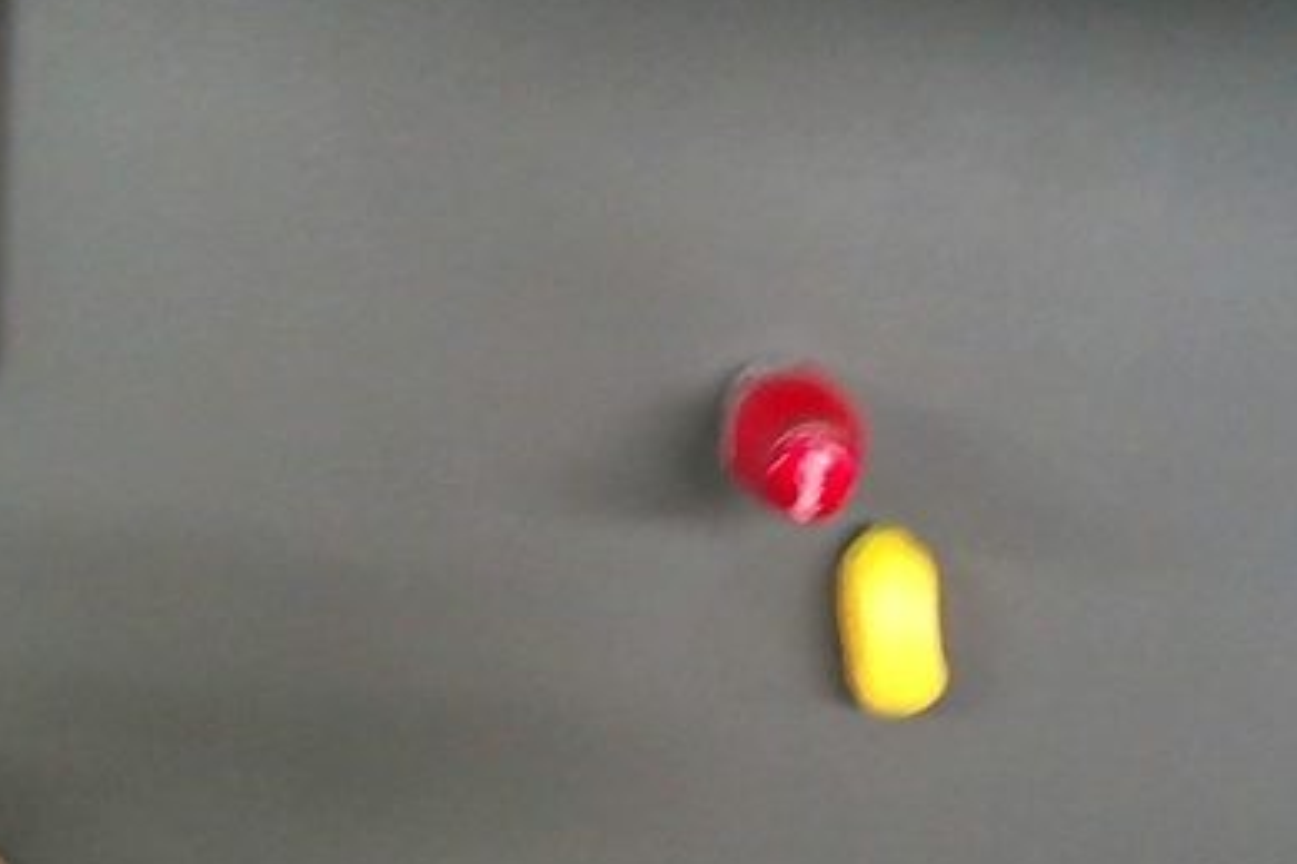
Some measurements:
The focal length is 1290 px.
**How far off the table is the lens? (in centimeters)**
58 cm

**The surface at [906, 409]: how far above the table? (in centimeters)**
0 cm

